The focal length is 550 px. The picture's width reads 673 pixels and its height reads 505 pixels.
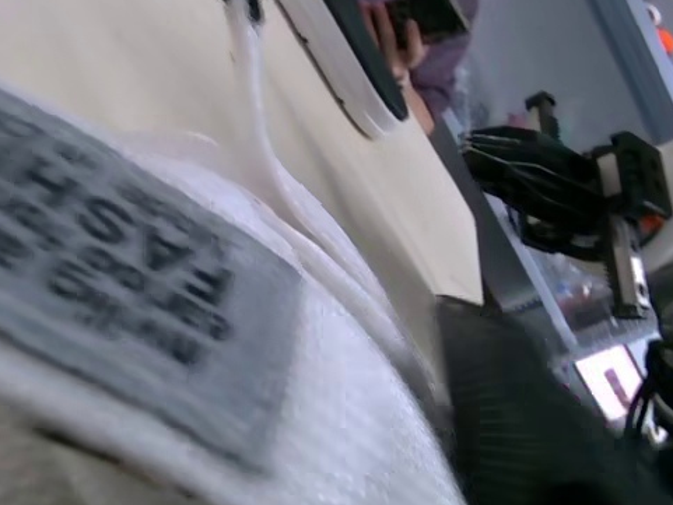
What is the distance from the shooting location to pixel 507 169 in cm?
24.3

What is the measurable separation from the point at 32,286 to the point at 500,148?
21.7 centimetres

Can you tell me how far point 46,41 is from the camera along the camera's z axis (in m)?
0.15

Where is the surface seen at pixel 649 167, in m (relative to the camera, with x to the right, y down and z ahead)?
(0.140, -0.038, 0.254)

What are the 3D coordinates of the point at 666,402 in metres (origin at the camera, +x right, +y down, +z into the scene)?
(0.197, 0.090, 0.335)

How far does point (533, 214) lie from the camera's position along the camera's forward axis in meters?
0.27

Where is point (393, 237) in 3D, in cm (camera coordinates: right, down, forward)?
(3.5, -0.9, 34.3)

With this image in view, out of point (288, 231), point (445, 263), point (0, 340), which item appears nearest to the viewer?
point (0, 340)

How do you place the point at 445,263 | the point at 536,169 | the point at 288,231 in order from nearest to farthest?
the point at 288,231 → the point at 536,169 → the point at 445,263

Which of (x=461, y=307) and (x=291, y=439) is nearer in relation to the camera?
(x=291, y=439)

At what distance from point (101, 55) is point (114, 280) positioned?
0.14 m

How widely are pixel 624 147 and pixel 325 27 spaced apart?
0.664 feet

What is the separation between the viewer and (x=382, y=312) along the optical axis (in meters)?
0.09

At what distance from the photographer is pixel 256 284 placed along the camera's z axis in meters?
0.06

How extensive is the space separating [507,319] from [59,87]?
13.1cm

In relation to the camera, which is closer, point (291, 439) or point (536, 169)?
point (291, 439)

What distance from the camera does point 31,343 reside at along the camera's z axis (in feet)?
0.17

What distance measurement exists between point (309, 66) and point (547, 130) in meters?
0.16

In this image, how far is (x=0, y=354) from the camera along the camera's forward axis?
0.05 metres

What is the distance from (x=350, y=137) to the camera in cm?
37.2

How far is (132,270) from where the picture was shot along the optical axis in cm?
5.8

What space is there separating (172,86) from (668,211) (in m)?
0.22

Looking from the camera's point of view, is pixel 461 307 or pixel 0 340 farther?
pixel 461 307
